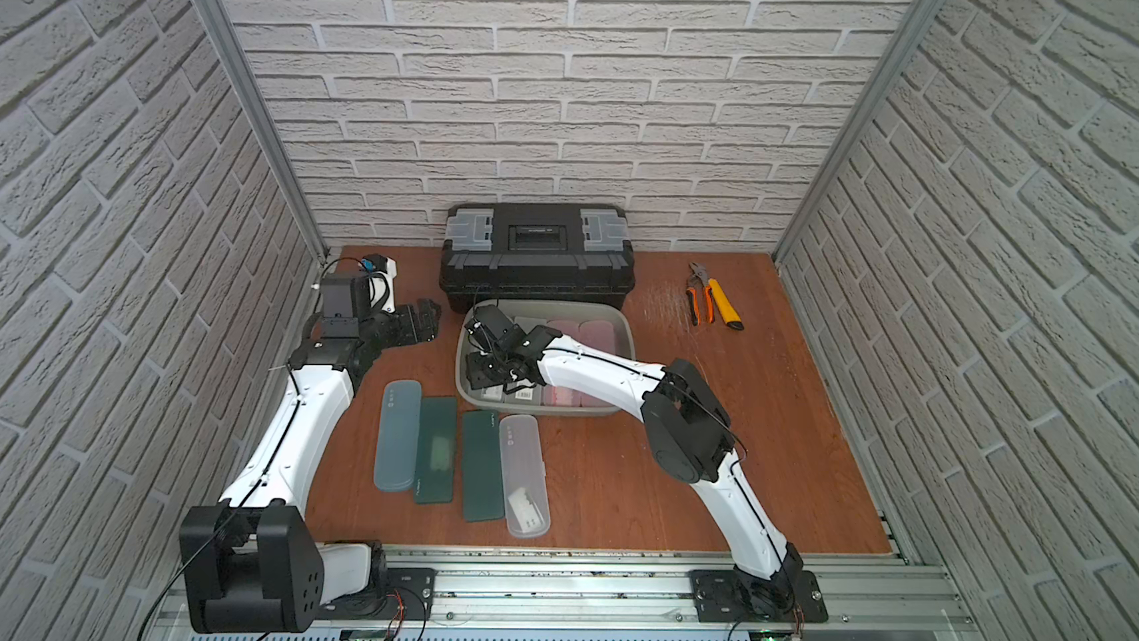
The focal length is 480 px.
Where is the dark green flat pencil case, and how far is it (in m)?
(483, 476), 0.865 m
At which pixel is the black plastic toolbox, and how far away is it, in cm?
(499, 252), 98.7 cm
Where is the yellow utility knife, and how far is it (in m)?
(732, 320), 1.091 m
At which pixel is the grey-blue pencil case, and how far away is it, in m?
(397, 438), 0.906 m
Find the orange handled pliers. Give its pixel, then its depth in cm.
(701, 276), 118.5 cm
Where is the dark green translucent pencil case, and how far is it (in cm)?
(434, 476), 86.3 cm
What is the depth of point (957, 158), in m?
0.756
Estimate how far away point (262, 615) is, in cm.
41.3
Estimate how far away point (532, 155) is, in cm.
106.3
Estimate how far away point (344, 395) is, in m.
0.564
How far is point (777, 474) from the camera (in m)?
0.890
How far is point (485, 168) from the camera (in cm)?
108.5
